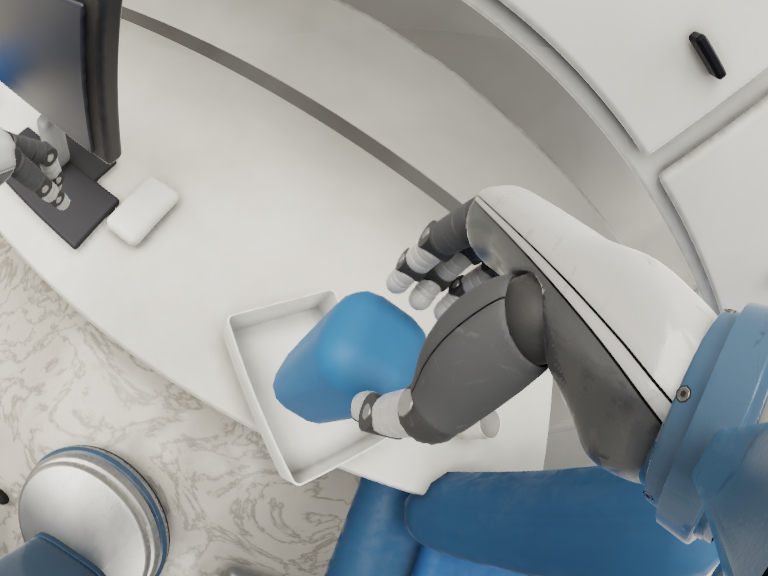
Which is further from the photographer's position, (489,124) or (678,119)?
(489,124)

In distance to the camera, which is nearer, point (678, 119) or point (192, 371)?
point (678, 119)

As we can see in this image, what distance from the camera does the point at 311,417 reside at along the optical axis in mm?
339

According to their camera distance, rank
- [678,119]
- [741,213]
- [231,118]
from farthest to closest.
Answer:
1. [231,118]
2. [741,213]
3. [678,119]

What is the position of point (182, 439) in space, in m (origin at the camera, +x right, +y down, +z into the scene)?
(-0.822, 0.618, 1.076)

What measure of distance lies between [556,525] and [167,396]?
1386 millimetres

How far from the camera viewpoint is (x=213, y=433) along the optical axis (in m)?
1.156

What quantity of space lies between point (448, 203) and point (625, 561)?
47.64 inches

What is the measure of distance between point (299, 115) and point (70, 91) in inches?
26.82

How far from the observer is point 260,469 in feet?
3.903

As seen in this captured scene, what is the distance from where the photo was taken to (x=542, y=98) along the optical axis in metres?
0.803

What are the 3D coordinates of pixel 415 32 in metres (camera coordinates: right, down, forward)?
(0.093, -0.753, 0.768)

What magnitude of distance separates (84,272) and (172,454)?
977mm

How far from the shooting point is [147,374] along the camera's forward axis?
43.37 inches

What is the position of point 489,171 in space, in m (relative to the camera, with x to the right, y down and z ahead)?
(0.291, -0.321, 0.842)

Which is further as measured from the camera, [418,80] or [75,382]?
[75,382]

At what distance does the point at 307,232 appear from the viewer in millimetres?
712

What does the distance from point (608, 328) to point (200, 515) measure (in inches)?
59.50

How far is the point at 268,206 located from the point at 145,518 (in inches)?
43.33

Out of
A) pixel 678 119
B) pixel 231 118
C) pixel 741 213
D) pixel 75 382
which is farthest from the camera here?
pixel 75 382

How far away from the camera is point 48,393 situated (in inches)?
31.73

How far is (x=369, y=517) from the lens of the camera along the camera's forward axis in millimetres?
665

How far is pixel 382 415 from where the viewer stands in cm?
15.8
